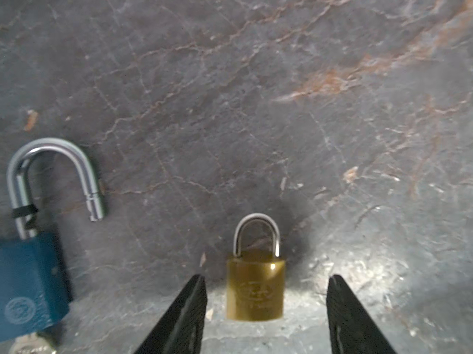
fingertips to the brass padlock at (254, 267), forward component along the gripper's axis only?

The brass padlock at (254, 267) is 1.0 centimeters ahead.

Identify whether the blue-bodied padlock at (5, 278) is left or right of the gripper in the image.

My answer: left.

